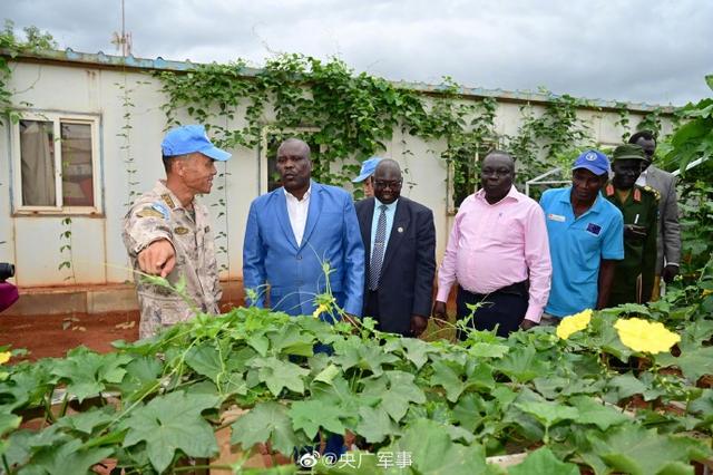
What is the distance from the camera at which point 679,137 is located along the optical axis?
6.18ft

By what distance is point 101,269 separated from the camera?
22.7 ft

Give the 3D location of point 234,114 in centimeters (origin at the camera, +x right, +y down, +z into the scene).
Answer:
(-165, -166, 718)

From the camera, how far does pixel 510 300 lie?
321 cm

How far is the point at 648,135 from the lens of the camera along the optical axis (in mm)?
4664

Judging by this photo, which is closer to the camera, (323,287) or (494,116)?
(323,287)

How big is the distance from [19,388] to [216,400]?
44 centimetres

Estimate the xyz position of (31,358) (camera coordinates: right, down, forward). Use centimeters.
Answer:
(-320, 119, 524)

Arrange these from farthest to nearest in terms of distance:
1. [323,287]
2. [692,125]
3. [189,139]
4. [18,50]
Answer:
1. [18,50]
2. [323,287]
3. [189,139]
4. [692,125]

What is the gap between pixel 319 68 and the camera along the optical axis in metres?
7.22

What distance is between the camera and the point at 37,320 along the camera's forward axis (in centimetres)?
636

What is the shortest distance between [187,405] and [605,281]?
9.84 feet

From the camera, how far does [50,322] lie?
20.8 feet

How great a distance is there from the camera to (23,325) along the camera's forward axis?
6223mm

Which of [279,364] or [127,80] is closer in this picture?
[279,364]

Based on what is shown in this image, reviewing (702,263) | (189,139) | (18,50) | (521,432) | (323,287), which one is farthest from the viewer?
(18,50)

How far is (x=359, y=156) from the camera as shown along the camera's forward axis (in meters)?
7.70

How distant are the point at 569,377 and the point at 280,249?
2009 millimetres

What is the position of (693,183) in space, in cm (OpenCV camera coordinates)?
(339, -54, 535)

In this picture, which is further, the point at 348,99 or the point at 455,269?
the point at 348,99

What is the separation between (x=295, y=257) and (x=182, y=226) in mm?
713

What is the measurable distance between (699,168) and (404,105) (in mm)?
3909

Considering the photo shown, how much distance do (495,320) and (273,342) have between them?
219 cm
